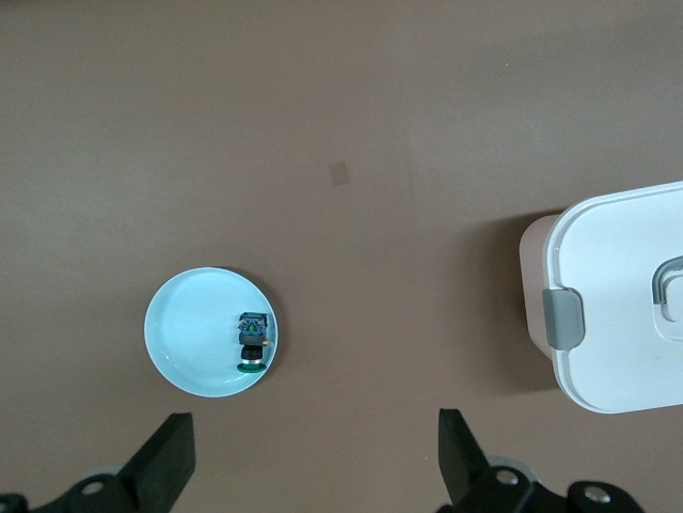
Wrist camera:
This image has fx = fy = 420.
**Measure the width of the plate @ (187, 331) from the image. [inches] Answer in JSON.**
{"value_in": 7.3}

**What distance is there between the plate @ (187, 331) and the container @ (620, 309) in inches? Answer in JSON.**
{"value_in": 21.0}

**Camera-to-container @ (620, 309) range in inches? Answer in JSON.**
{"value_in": 16.6}

